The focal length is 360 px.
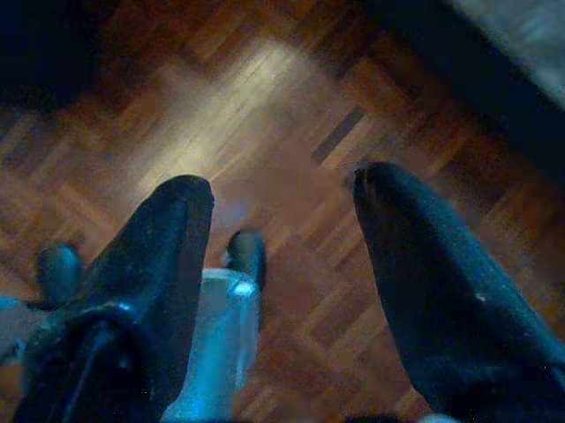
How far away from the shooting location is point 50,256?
0.623 meters

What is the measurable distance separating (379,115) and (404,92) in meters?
0.060

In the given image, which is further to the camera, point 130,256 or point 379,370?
point 379,370

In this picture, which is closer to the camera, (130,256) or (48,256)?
(130,256)

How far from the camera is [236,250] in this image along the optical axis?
625 mm

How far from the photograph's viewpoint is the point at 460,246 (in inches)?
2.45

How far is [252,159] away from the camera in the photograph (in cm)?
63.5

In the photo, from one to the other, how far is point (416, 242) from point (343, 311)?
25.18 inches

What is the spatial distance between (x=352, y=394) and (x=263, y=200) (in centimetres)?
41.8

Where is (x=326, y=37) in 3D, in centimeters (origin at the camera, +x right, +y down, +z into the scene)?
(7.8, -29.9, 62.2)

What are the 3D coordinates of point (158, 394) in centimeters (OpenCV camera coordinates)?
(-2.2, 3.4, 6.3)

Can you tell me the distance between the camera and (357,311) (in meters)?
0.670

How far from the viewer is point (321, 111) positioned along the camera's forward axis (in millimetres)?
630

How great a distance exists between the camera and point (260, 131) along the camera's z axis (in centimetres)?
63.0

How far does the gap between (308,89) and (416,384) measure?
1.992 ft

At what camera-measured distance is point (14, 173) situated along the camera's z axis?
2.069 feet

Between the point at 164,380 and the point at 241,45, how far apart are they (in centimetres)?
63.7

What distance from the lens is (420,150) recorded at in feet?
2.114

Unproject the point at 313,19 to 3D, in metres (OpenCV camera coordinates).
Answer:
(0.056, -0.328, 0.618)

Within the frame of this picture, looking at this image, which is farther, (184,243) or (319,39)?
(319,39)

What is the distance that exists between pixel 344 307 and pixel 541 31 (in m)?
0.508
